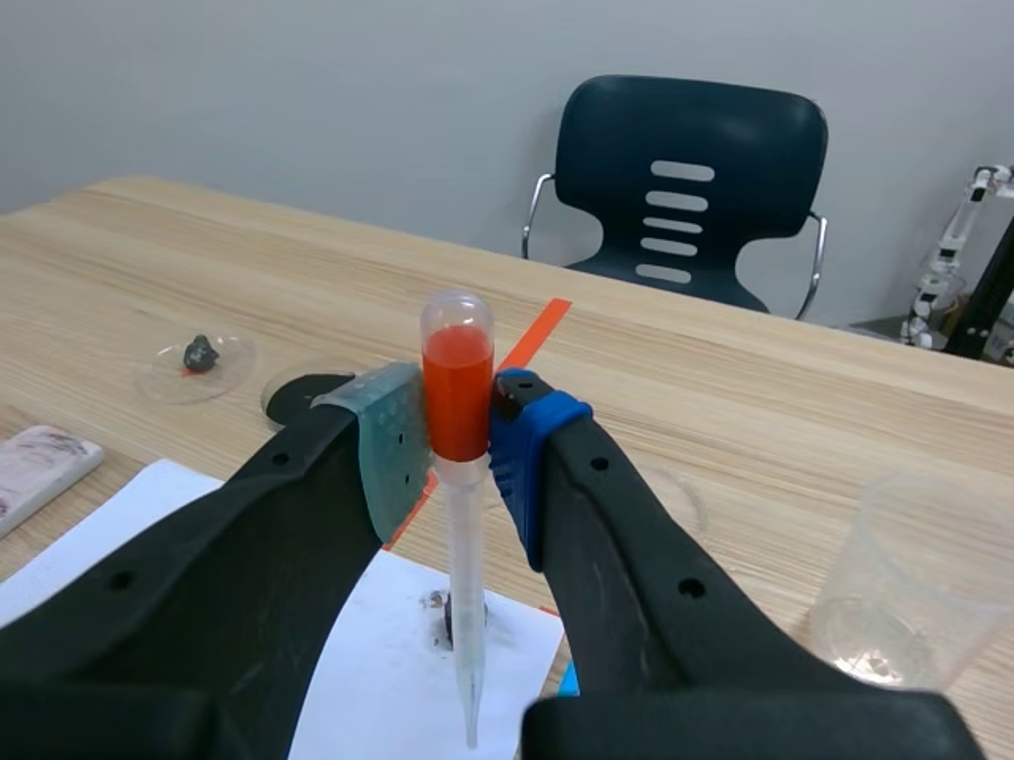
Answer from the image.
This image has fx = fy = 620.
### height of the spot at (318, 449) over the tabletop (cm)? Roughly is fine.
26cm.

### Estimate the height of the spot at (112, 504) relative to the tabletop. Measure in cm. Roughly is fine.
0cm.

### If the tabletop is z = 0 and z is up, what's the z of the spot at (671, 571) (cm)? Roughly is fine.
26cm.

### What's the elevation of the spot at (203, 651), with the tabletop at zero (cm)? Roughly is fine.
25cm.

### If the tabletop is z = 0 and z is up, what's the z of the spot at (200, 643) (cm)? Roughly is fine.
26cm.

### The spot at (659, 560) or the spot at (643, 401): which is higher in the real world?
The spot at (659, 560).

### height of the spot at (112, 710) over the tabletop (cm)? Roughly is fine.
27cm.

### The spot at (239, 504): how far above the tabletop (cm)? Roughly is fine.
26cm.

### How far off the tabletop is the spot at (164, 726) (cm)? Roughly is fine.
27cm.

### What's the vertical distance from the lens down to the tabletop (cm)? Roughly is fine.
31cm.

